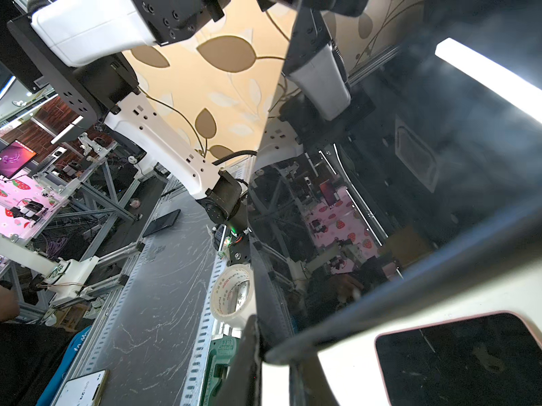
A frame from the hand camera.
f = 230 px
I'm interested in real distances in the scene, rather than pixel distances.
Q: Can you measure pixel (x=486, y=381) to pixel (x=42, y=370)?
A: 1147 millimetres.
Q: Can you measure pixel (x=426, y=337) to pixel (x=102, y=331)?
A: 762 millimetres.
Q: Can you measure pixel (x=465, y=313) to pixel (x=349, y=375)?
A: 151 millimetres.
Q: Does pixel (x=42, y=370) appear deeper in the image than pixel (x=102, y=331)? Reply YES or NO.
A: YES.
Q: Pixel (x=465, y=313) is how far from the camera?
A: 259 millimetres.
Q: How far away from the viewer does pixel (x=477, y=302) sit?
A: 259 millimetres.
